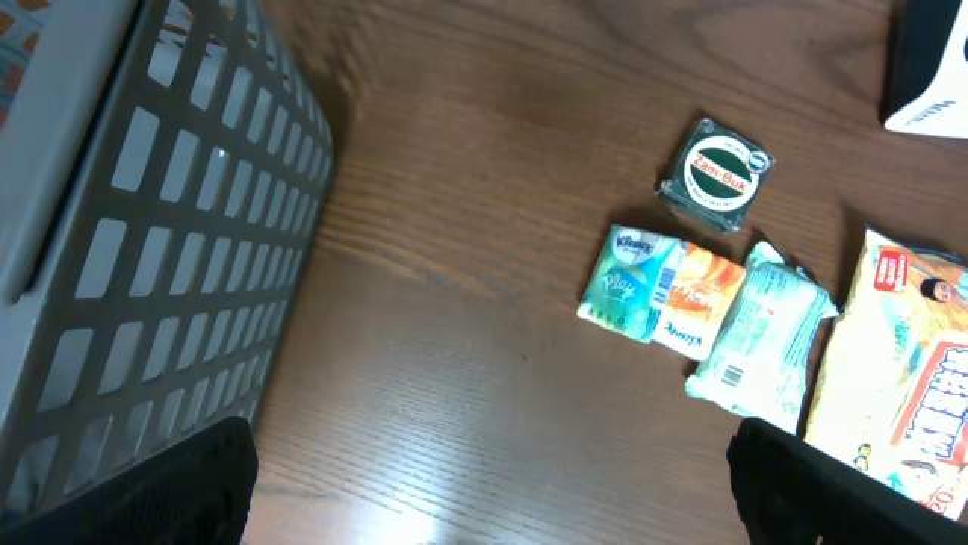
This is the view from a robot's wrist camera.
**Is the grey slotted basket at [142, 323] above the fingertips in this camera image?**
Yes.

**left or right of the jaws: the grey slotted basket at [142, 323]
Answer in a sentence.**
The lateral correction needed for the grey slotted basket at [142, 323] is to the left.

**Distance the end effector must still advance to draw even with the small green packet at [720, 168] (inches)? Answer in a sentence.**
The gripper's remaining advance to be level with the small green packet at [720, 168] is 11.2in.

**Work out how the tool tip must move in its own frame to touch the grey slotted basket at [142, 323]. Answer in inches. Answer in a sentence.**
Using the gripper's own axes, the move from the fingertips to the grey slotted basket at [142, 323] is 5.2in left, 1.1in down and 3.5in forward.

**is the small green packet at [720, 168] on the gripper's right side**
yes

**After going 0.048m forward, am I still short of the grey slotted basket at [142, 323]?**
yes

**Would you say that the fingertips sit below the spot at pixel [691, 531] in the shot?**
No.

